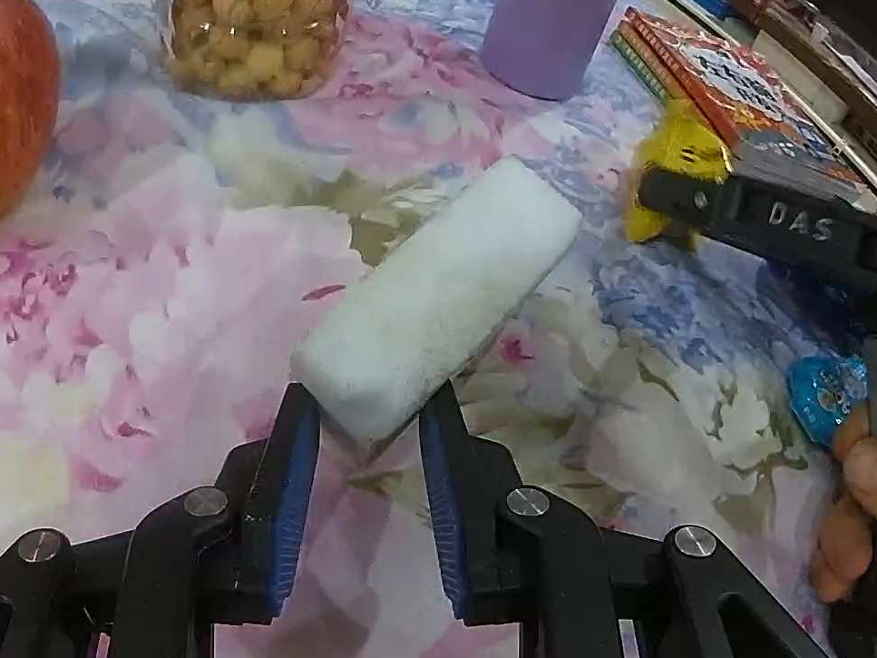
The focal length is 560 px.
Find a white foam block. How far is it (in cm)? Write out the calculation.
Position in the image: (433, 304)
Endpoints: (394, 251), (484, 345)
Apparent size = √((484 - 394)² + (345 - 251)²) = 130 px
Actual size ≈ 2.8 cm
Distance = focal length × actual size / apparent size = 560 × 2.8 / 130 = 12.1 cm
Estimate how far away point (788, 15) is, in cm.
107.9
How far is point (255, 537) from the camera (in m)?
0.07
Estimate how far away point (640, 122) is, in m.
0.30
